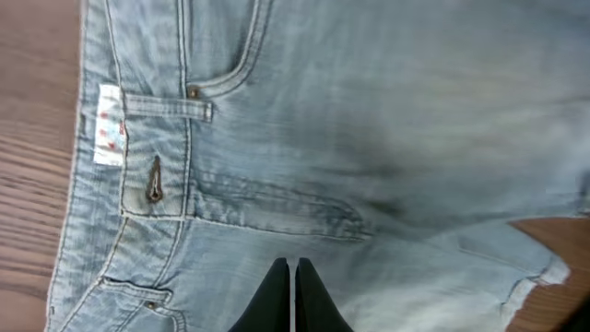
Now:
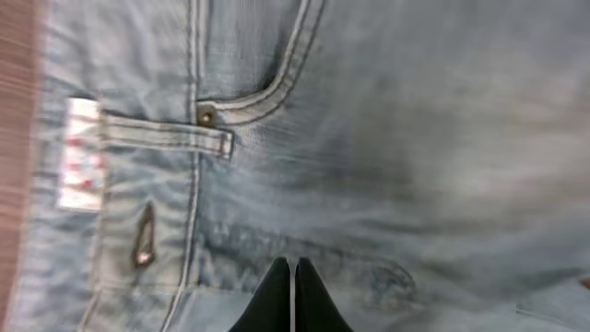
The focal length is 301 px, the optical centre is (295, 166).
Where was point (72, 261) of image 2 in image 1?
[103, 205]
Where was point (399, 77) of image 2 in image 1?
[331, 59]
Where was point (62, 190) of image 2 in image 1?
[95, 150]
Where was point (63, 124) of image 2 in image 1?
[97, 103]
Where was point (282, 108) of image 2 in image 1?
[244, 84]
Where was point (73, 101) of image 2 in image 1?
[103, 87]
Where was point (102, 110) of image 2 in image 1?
[123, 90]
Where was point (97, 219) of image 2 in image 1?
[121, 170]
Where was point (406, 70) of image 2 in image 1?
[335, 54]
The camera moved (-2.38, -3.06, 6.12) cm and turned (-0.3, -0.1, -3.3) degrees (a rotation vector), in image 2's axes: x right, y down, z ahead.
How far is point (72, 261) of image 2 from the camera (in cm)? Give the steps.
In image 1: (103, 205)
Lens distortion: small
Without the rotation = (103, 205) rotated by (0.3, 0.1, 3.3) degrees = (102, 192)
Parallax in y = 192 - 261 = -69 px
Pixels from centre = 192 - 166 = 26 px
Depth = (focal length * move down - pixels from centre * move ahead) / parallax = (301 * (-3.06) - 26 * 6.12) / (-69) = (-921.06 - 159.12) / (-69) = -1080.18 / (-69) = 15.7 cm
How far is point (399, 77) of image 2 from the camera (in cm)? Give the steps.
In image 1: (331, 59)
Lens distortion: small
Without the rotation = (331, 59) rotated by (0.3, 0.1, 3.3) degrees = (338, 59)
Parallax in x = 338 - 399 = -61 px
Pixels from centre = 338 - 295 = 43 px
Depth = (focal length * move right - pixels from centre * move ahead) / parallax = (301 * (-2.38) - 43 * 6.12) / (-61) = (-716.38 - 263.16) / (-61) = -979.54 / (-61) = 16.1 cm
